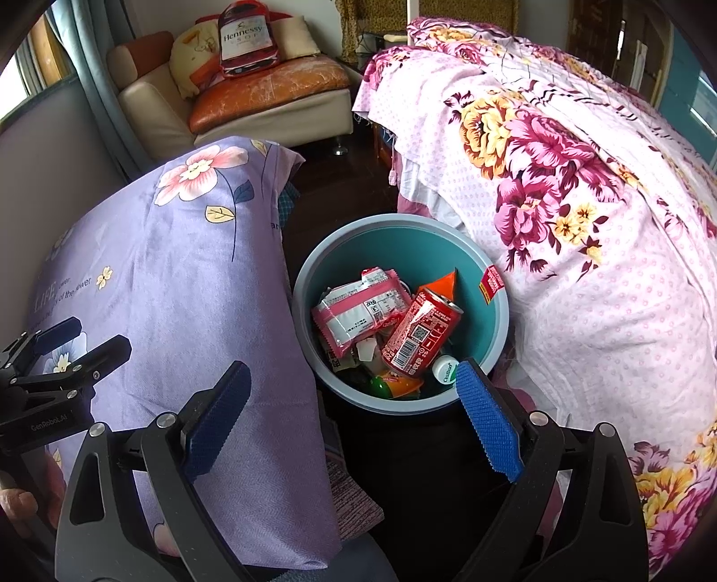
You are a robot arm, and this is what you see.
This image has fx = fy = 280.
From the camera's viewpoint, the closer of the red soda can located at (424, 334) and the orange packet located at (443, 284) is the red soda can.
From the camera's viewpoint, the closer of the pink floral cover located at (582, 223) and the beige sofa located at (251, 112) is the pink floral cover.
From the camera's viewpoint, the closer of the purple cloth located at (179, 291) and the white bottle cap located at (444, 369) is the purple cloth.
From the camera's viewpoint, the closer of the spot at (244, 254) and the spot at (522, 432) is the spot at (522, 432).
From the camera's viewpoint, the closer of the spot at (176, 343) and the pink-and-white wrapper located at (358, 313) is the spot at (176, 343).
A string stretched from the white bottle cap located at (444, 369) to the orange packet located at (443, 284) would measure 108 mm.
